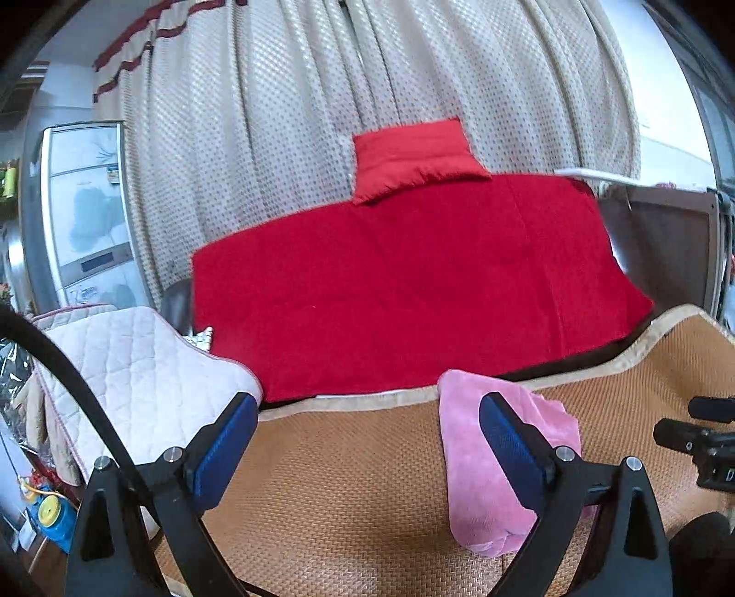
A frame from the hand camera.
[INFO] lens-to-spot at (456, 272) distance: 67.0 centimeters
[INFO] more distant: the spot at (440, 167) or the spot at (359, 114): the spot at (359, 114)
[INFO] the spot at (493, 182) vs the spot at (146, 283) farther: the spot at (146, 283)
